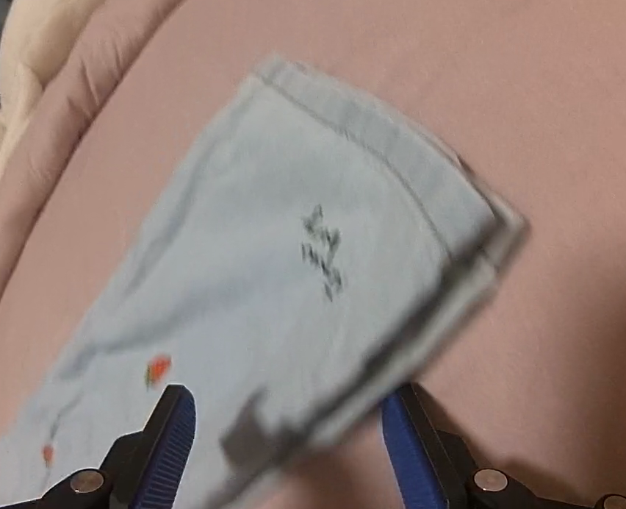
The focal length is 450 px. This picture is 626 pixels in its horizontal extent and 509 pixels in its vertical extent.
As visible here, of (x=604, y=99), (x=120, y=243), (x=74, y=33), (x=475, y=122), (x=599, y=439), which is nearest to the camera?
(x=599, y=439)

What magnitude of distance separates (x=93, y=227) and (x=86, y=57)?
0.277m

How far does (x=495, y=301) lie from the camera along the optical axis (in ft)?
0.314

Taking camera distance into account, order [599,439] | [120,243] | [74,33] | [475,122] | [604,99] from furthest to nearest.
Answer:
1. [74,33]
2. [120,243]
3. [475,122]
4. [604,99]
5. [599,439]

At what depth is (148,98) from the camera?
1.056ft

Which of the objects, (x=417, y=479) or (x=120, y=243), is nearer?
(x=417, y=479)

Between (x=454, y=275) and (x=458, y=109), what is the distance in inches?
1.90

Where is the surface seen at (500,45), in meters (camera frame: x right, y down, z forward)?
(0.055, -0.061, 0.113)

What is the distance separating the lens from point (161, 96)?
30.0 centimetres

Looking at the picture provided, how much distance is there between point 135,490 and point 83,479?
0.034 ft

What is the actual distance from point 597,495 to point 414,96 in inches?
4.69

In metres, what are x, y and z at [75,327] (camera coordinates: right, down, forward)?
(-0.162, 0.049, 0.274)

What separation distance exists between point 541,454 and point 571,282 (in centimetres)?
3.6

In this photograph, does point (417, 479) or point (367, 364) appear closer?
point (417, 479)

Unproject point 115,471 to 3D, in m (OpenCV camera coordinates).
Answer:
(-0.037, 0.041, 0.073)

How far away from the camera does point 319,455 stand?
0.113 meters

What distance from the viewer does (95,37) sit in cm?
44.0

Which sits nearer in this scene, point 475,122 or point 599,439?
point 599,439

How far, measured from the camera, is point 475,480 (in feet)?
0.226

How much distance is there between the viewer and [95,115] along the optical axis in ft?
1.594

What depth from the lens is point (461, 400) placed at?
0.093 metres

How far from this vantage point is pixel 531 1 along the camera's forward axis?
0.110 meters

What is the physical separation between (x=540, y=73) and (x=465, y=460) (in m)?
0.097
